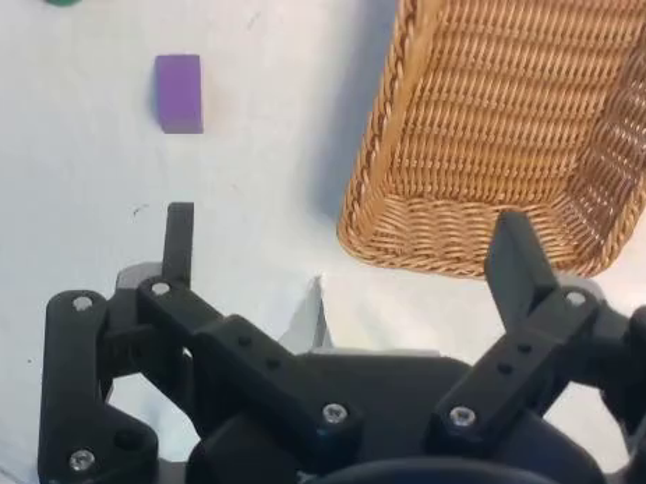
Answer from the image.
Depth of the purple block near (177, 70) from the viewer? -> about 55.9 cm
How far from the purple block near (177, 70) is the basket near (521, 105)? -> about 22.6 cm
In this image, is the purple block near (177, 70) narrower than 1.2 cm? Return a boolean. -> false
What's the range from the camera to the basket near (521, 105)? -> about 55.9 cm
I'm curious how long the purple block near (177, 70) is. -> about 4.9 cm
